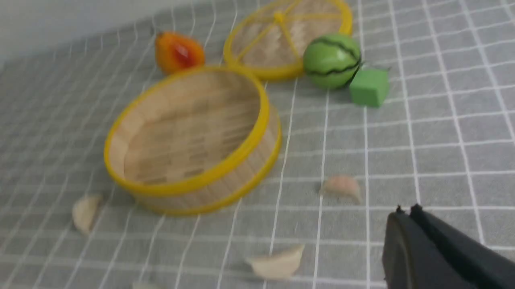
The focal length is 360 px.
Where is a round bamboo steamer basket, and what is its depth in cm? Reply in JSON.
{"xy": [194, 141], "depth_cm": 47.9}
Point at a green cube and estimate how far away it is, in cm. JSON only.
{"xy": [369, 86], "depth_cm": 43.4}
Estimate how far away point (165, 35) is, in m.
0.574
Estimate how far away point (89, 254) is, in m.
0.453
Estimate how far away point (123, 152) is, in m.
0.495
